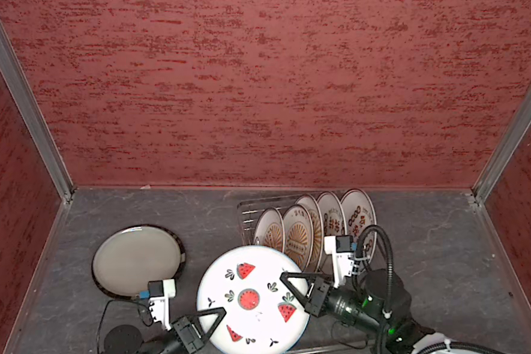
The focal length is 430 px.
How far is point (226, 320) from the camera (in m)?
0.795
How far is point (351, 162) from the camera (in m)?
1.215
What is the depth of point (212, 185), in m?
1.288
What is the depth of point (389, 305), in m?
0.626
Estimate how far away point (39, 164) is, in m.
1.157
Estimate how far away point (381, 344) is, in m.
0.667
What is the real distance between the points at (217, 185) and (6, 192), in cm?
54.6
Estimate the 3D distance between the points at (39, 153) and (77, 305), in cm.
43.5
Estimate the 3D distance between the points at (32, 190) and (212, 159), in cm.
46.9
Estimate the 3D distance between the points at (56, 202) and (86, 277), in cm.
33.7
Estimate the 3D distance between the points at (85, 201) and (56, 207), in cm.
11.1
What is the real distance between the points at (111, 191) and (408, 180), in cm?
86.1
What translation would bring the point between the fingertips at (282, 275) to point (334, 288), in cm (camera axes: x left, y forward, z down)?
-8.6, -6.0, 1.7
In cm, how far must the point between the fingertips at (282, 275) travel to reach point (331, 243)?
11.2
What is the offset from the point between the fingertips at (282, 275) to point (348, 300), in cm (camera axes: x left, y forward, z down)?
-10.7, -7.6, 3.5
